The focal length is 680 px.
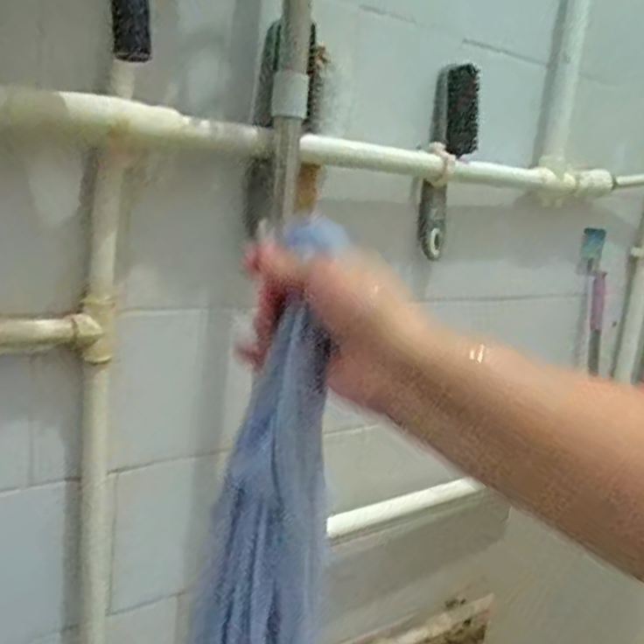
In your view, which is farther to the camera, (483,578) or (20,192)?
(483,578)

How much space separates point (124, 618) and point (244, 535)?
31.8cm

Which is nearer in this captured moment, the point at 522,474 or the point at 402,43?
the point at 522,474

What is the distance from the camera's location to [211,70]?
60.9cm

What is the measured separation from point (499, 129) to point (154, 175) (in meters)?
0.575

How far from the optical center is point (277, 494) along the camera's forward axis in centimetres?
38.0

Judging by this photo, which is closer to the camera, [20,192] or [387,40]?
[20,192]

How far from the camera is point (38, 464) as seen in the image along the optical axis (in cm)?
57.4

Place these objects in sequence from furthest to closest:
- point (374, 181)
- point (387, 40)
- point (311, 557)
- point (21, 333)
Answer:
point (387, 40)
point (374, 181)
point (21, 333)
point (311, 557)

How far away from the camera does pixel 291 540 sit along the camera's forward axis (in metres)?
0.397

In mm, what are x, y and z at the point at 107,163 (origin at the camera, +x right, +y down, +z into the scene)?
(-167, -124, 530)

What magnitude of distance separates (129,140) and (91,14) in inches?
3.57

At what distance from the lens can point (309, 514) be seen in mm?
395

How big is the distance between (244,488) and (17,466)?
28.0 centimetres

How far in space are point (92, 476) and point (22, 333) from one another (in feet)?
0.493

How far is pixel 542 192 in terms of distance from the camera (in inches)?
34.24

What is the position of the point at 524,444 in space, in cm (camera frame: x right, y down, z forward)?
(9.3, 5.6, 31.3)

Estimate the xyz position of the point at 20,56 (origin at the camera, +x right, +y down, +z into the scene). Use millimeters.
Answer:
(-211, -186, 476)

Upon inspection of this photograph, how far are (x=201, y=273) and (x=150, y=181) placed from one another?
0.100m

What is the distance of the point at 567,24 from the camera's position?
841mm

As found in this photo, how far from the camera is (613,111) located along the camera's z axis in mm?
1040

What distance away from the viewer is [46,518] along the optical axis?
593mm

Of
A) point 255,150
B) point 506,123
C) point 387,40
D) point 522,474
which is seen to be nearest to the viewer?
point 522,474
